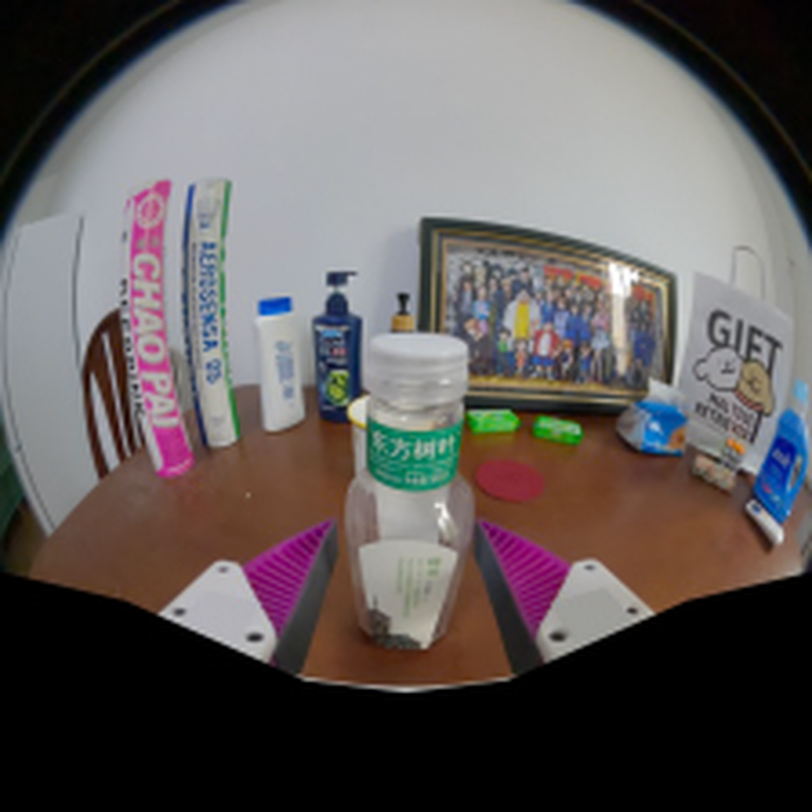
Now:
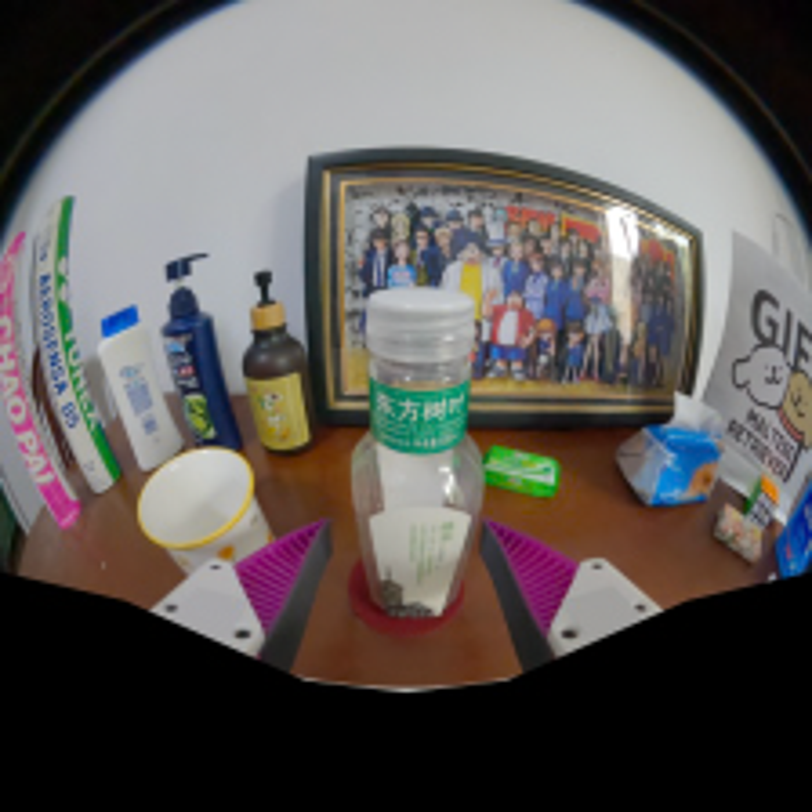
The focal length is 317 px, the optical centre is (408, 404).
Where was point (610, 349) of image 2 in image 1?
[608, 361]
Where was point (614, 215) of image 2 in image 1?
[614, 268]
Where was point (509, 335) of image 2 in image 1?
[545, 349]
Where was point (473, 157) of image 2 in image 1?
[526, 232]
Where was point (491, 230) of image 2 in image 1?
[534, 281]
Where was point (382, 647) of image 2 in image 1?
[505, 508]
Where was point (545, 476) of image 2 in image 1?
[573, 431]
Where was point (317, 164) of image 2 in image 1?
[427, 224]
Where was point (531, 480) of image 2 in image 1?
[566, 432]
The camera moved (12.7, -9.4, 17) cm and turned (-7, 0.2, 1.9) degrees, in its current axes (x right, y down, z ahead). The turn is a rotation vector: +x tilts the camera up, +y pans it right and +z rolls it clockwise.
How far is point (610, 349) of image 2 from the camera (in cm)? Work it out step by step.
Same point in image 1: (608, 361)
Lens distortion: too large to triangulate
Depth ≈ 36.3 cm
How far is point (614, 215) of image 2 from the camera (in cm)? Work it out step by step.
Same point in image 1: (614, 268)
Lens distortion: too large to triangulate
Depth ≈ 29.2 cm
